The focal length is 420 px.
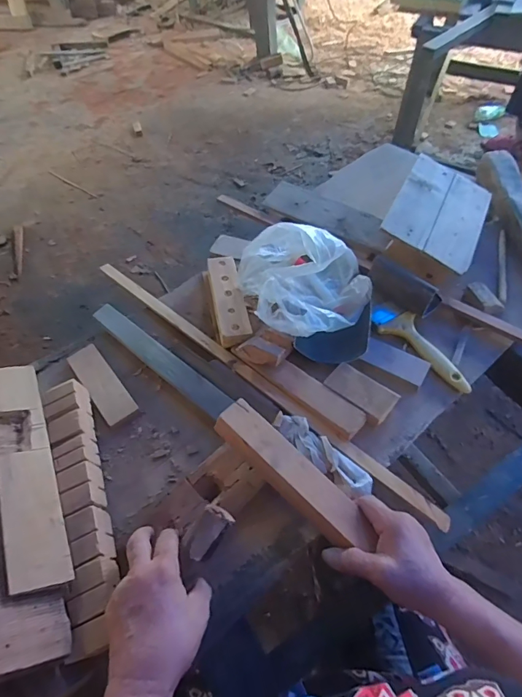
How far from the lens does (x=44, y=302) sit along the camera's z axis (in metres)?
1.67

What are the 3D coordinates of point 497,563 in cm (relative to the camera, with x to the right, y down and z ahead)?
(58.6, 53.4, 105.2)

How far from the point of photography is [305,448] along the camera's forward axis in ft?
1.63

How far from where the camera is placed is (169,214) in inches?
79.97

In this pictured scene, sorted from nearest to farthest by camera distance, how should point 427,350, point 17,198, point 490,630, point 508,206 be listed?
point 490,630, point 427,350, point 508,206, point 17,198

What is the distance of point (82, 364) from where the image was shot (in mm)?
604

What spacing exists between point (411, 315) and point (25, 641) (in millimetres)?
572

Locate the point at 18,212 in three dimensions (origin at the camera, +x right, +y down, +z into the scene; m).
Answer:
(-1.195, -0.666, 2.086)

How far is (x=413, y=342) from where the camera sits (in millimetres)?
595

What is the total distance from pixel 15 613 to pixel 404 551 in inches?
13.70

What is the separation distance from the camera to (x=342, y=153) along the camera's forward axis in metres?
2.31

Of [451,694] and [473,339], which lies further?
[473,339]

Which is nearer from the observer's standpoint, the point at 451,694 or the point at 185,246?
the point at 451,694

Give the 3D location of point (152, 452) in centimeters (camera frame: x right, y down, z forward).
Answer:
(-13.5, 13.0, 52.8)

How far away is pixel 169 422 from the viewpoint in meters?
0.55

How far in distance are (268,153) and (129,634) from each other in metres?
2.40

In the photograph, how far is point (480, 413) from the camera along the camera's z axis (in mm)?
1271

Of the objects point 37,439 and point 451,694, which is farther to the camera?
point 37,439

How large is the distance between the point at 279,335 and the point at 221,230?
1427 millimetres

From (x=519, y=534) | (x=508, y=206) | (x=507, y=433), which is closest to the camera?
(x=508, y=206)

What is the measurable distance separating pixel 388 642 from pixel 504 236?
64.3 centimetres

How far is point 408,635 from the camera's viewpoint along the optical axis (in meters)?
0.47

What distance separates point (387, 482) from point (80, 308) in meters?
1.43
